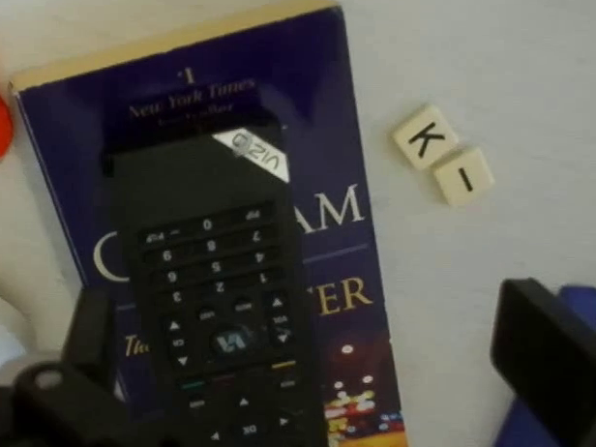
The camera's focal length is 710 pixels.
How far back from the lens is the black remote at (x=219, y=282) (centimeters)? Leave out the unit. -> 22.3
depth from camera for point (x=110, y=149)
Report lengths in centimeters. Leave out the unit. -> 20.6
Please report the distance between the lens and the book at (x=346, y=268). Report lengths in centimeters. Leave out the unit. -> 26.3
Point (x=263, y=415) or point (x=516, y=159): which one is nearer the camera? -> point (x=263, y=415)
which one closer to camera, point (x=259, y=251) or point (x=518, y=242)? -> point (x=259, y=251)
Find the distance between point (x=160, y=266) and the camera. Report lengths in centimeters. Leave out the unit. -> 21.7
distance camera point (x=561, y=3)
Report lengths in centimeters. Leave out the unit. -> 26.8
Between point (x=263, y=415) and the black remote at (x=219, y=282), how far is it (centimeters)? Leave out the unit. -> 5.7
